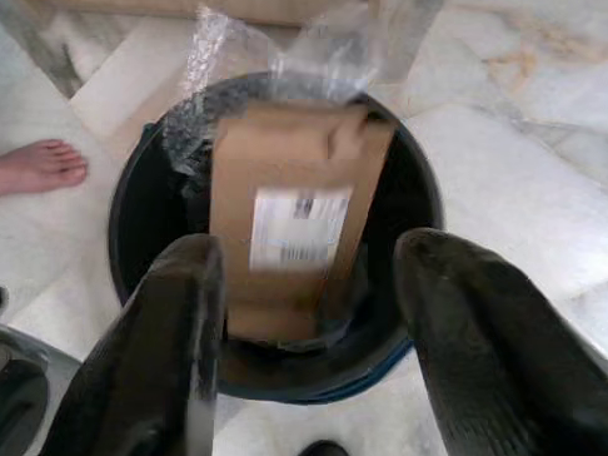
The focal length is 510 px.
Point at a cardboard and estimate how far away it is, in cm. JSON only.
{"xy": [320, 155], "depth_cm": 45.0}
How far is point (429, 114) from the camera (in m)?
0.732
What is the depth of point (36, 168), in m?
0.811
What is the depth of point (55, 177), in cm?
81.0
